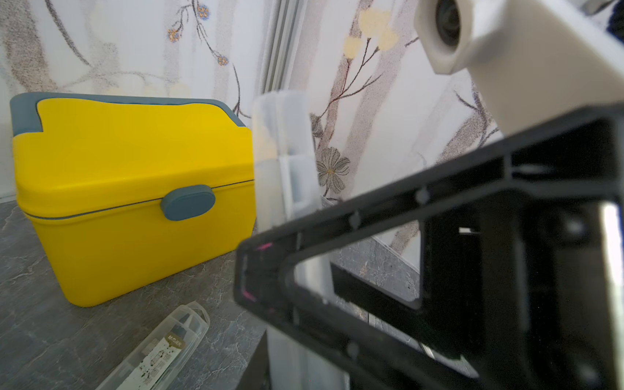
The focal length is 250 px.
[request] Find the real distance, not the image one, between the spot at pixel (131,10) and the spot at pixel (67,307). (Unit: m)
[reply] About 0.353m.
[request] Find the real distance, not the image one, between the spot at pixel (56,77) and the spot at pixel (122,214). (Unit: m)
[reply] About 0.252m.
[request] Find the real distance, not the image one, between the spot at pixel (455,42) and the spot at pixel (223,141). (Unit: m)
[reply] About 0.240m.
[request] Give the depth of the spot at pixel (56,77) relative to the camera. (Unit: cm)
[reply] 31.7cm, roughly.
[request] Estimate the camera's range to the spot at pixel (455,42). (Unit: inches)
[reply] About 3.2in from the camera.
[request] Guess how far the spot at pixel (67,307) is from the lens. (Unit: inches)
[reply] 9.7in or so.
